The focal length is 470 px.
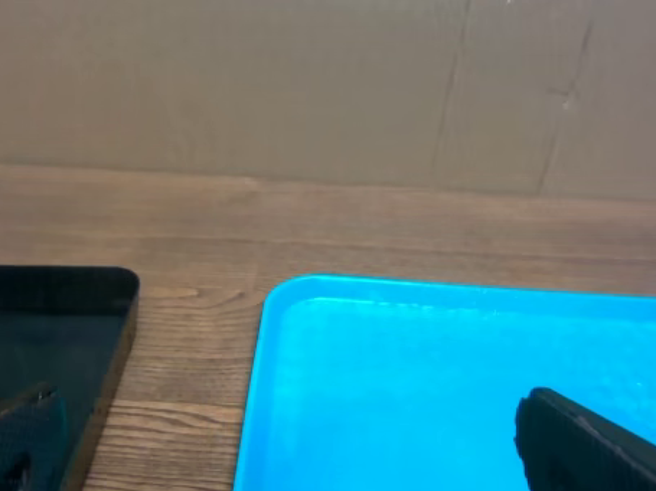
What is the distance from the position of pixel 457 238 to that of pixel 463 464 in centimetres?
28.6

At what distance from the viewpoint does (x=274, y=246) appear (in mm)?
471

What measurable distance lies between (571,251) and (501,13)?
10.89 inches

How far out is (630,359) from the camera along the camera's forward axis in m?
0.371

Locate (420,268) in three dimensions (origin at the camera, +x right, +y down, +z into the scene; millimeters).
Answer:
(88, 22, 460)

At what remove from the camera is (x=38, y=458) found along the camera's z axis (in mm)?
82

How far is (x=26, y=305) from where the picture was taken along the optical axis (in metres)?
0.341

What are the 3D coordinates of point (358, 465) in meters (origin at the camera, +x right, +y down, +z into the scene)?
(0.017, 0.125, 0.267)

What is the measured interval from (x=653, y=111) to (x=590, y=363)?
402 millimetres

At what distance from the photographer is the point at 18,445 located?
0.248ft

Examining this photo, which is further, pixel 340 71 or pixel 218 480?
pixel 340 71

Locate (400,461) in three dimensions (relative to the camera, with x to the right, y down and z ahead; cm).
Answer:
(4.1, 12.5, 27.3)

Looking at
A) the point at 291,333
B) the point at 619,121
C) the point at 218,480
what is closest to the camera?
the point at 218,480

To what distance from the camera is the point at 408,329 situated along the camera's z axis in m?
0.375

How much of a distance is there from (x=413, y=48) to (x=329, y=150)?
15.6 centimetres

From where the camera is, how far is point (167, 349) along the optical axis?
33.2cm

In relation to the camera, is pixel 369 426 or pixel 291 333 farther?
pixel 291 333

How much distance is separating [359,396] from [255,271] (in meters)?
0.165

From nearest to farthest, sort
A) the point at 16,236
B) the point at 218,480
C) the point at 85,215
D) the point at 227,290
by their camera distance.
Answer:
the point at 218,480, the point at 227,290, the point at 16,236, the point at 85,215

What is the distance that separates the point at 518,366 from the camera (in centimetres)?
35.2

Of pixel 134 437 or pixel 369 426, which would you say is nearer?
pixel 134 437

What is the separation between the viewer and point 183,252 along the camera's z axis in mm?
445

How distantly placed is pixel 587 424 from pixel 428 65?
0.548m
